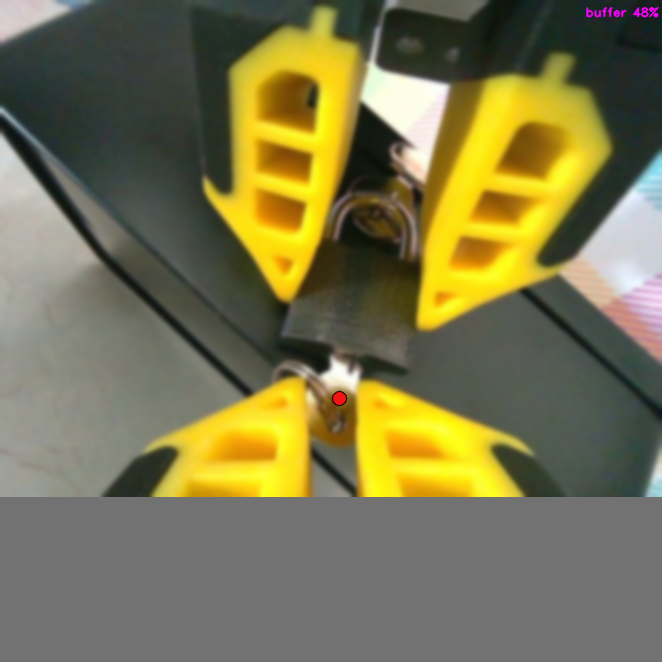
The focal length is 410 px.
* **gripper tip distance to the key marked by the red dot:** 2 millimeters
